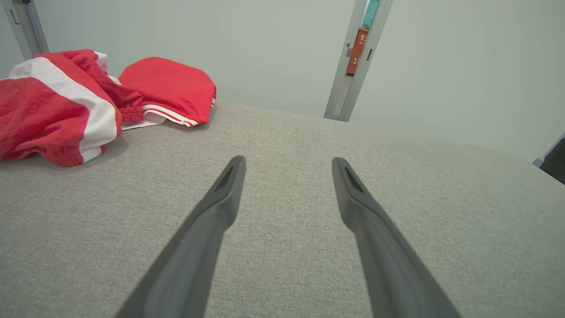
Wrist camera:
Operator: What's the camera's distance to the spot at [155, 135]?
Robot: 314 millimetres
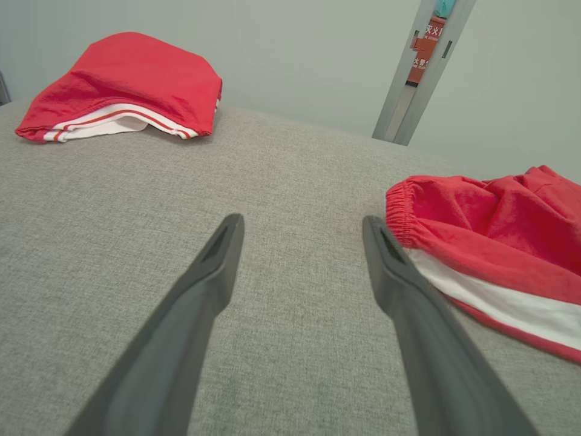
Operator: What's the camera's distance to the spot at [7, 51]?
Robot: 672 millimetres
